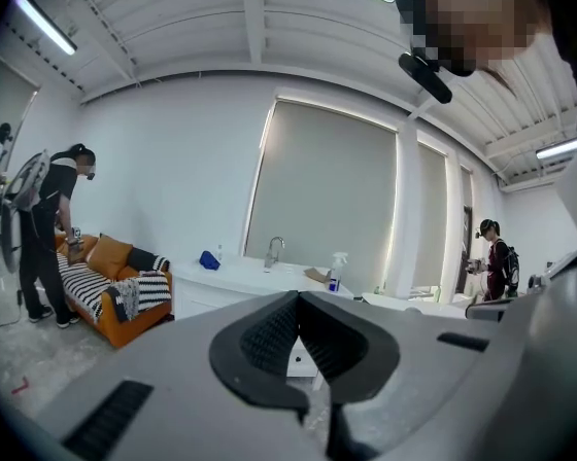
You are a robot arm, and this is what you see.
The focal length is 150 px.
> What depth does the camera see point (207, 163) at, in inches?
48.4 in.
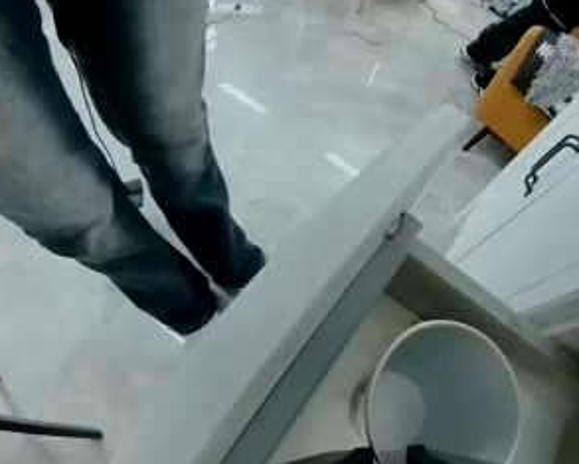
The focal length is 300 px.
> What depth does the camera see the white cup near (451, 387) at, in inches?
4.1 in.
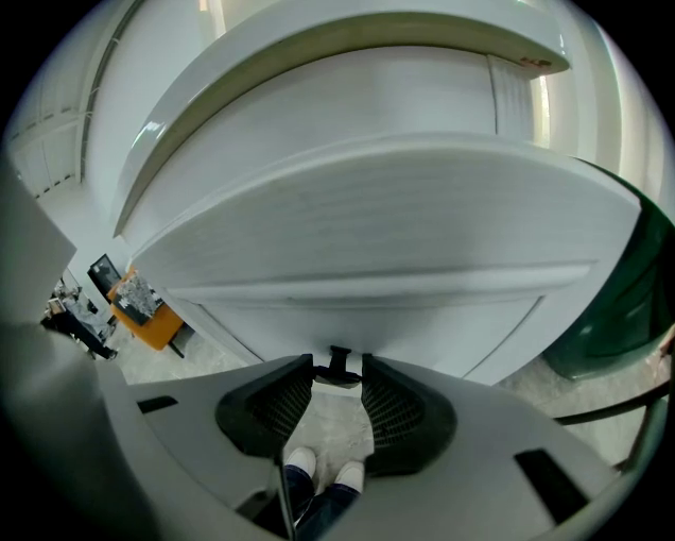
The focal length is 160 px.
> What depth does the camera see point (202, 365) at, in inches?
26.0 in.
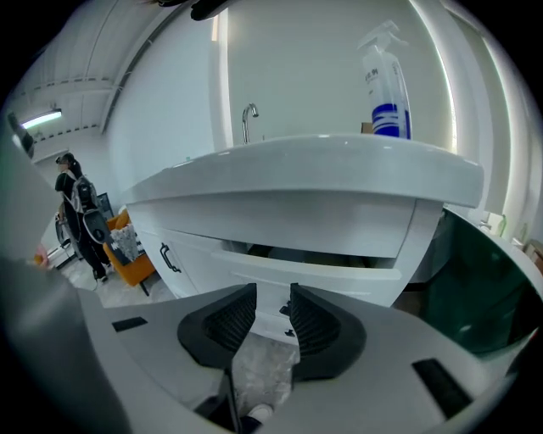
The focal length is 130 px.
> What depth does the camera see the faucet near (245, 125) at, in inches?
19.1 in.
